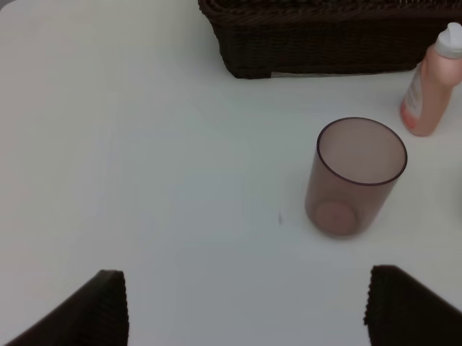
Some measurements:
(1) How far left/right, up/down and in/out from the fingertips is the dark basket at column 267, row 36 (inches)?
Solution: Right by 1.3 inches, up by 1.2 inches and forward by 15.2 inches.
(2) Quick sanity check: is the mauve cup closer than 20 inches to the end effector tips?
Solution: Yes.
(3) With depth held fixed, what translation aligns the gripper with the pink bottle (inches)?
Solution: Right by 7.5 inches and up by 0.0 inches.
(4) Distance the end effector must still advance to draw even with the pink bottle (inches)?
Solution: Approx. 12.6 inches.
